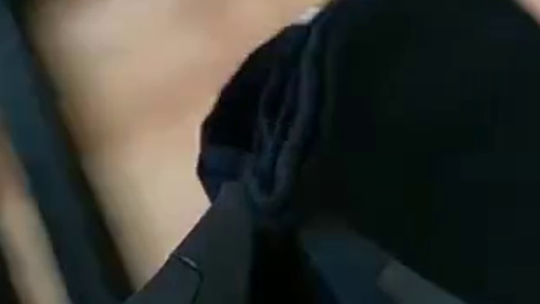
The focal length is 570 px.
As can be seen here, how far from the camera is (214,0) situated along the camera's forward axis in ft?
0.66

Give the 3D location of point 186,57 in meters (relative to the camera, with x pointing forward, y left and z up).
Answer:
(0.206, 0.031, 0.035)

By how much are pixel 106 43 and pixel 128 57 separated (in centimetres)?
1.3

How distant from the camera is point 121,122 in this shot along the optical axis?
8.60 inches

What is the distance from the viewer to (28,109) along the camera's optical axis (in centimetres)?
22.8

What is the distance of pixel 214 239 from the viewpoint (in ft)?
0.26

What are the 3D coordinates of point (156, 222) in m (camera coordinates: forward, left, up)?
(0.215, 0.043, -0.026)

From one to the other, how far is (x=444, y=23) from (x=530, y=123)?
0.04 metres

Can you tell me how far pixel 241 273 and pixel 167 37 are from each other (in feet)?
0.50

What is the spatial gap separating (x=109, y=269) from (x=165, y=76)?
0.08 meters

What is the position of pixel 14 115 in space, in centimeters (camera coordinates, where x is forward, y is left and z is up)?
(23.2, 10.9, 1.5)

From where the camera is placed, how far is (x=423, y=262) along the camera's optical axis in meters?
0.18

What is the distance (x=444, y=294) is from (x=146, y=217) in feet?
0.53

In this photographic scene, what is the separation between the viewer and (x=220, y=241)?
0.262ft

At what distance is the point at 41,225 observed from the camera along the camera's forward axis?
229 mm

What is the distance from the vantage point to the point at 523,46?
171mm

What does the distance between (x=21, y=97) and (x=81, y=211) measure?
2.20 inches

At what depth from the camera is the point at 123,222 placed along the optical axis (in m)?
0.22
